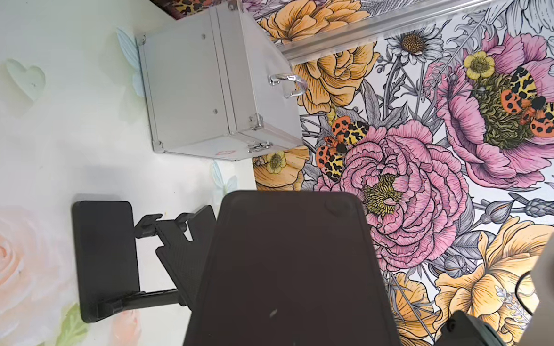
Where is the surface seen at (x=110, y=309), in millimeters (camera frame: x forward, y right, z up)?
(325, -167, -131)

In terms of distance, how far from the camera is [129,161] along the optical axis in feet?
1.373

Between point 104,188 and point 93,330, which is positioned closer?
point 93,330

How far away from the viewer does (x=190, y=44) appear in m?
0.446

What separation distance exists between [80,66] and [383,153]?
2.057ft

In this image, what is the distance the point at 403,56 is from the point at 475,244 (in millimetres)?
452

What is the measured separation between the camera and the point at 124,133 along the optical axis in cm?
42.0

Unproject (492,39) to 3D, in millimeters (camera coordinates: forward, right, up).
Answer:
(700, 485, 278)

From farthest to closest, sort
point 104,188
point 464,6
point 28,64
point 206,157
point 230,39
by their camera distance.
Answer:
point 464,6 > point 206,157 > point 230,39 > point 104,188 > point 28,64

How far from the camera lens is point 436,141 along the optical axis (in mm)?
736

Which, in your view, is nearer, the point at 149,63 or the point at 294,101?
the point at 149,63

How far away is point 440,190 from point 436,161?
65mm

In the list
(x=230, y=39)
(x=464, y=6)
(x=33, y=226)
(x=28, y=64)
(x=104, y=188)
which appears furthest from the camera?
(x=464, y=6)

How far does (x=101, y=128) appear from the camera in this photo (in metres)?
0.390

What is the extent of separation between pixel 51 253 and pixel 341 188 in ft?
2.059

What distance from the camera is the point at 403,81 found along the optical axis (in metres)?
0.758

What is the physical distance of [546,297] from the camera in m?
0.132

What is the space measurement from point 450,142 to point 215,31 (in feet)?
1.900

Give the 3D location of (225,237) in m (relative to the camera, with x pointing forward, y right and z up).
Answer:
(0.111, -0.018, -0.021)

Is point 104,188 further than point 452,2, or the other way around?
point 452,2

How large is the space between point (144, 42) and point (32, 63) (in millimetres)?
168

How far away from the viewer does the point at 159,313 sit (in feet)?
1.358

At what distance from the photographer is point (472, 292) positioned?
0.715 metres
